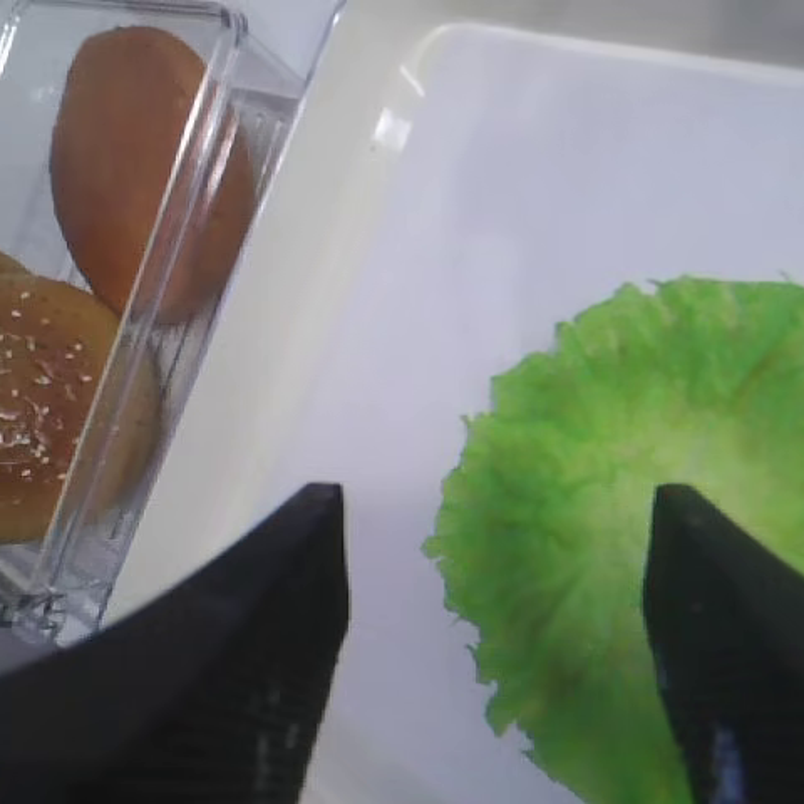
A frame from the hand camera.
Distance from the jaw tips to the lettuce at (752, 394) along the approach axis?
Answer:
5.3 centimetres in the pointing direction.
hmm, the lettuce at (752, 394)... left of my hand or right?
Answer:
Pretty sure it's right.
